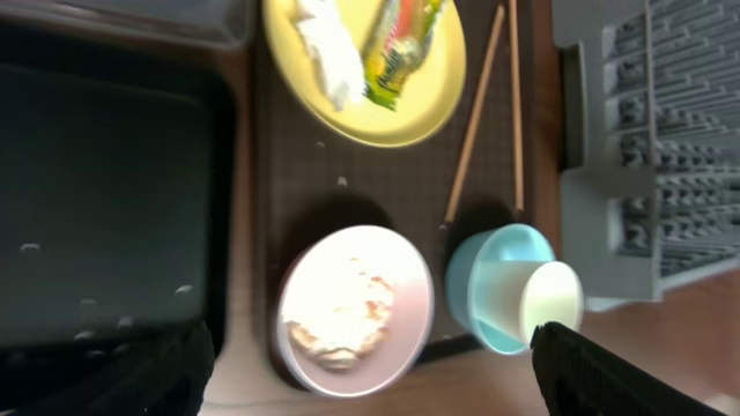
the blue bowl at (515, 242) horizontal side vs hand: right
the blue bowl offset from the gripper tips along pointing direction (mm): 237
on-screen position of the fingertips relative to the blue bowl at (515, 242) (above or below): below
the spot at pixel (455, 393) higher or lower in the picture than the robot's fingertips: lower
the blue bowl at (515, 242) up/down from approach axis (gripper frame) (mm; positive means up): -114
